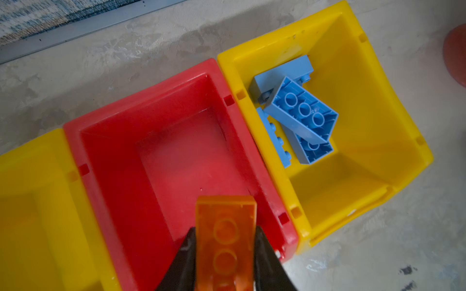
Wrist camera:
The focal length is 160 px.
If a depth image from this camera shows near things brighter, would the blue brick at pixel (293, 106) appear brighter than the orange lego at pixel (225, 214)?
=> no
Moving straight from the camera at a steady speed, which of the orange lego at pixel (225, 214) or the blue brick at pixel (293, 106) would be reached sooner?
=> the orange lego
